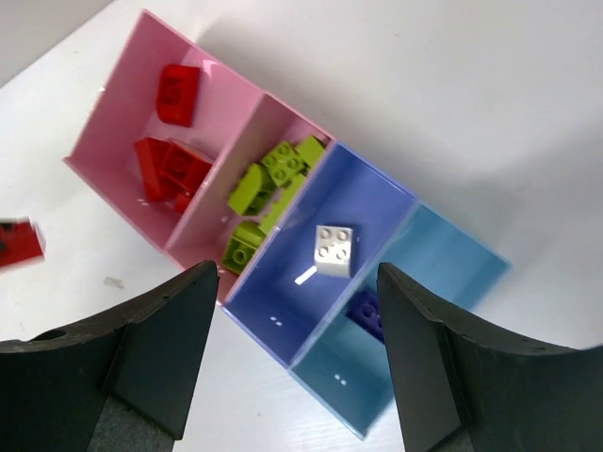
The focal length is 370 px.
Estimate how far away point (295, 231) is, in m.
0.333
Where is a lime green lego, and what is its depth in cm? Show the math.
Position in the image: (284, 164)
Edges: (271, 150), (292, 176)
Span in the image = √((292 - 271)² + (176 - 150)²) = 33 px
Physical span ≈ 3.2 cm
Depth = focal length · physical span / span in the image = 370 · 3.2 / 33 = 35.9 cm
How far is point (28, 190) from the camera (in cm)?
48.3
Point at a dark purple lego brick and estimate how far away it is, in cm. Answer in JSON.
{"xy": [363, 311], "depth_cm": 33.1}
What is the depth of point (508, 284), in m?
0.304
